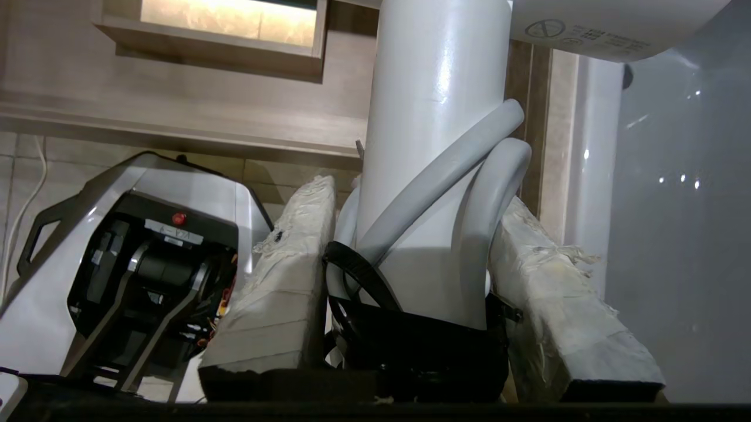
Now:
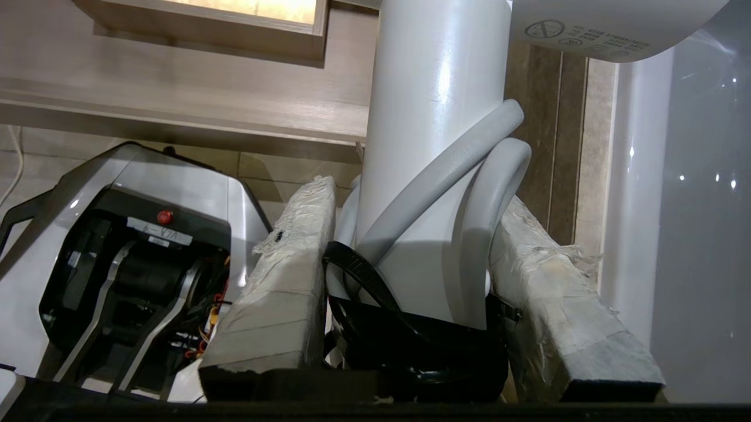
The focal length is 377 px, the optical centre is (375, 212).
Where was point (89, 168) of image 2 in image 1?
[111, 175]
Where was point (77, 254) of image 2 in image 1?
[100, 253]
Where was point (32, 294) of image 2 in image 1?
[60, 289]
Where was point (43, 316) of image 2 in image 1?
[71, 308]
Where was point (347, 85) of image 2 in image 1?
[343, 100]
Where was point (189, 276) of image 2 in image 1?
[200, 273]
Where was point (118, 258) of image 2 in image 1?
[136, 256]
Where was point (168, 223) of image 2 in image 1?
[181, 224]
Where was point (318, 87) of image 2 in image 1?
[316, 101]
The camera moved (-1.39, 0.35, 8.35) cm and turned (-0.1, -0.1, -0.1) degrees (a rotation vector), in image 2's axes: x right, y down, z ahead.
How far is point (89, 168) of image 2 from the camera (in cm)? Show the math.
Match in image 1: (111, 175)
Lens distortion: small
Corrected for the turn = (111, 175) rotated by (0.1, 0.1, 0.1) degrees = (112, 174)
Parallax in x = 112 - 89 = 23 px
Pixels from centre = 112 - 375 = -263 px
Depth = (focal length · move right - pixels from centre · move ahead) / parallax = (377 · (-1.39) - (-263) · 8.35) / 23 = (-524.03 - (-2196.05)) / 23 = 1672.02 / 23 = 72.7 cm
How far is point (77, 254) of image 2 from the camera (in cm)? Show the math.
Match in image 1: (100, 253)
Lens distortion: small
Corrected for the turn = (100, 253) rotated by (0.1, 0.1, 0.1) degrees = (101, 252)
Parallax in x = 101 - 77 = 24 px
Pixels from centre = 101 - 375 = -274 px
Depth = (focal length · move right - pixels from centre · move ahead) / parallax = (377 · (-1.39) - (-274) · 8.35) / 24 = (-524.03 - (-2287.9)) / 24 = 1763.87 / 24 = 73.5 cm
